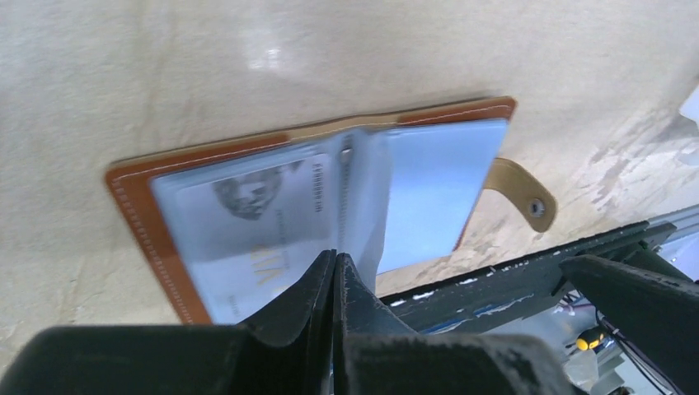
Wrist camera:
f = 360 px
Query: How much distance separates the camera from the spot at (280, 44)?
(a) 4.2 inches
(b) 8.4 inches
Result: (a)
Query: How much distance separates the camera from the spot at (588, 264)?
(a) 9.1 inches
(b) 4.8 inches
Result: (b)
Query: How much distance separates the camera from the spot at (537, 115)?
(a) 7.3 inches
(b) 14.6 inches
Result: (a)
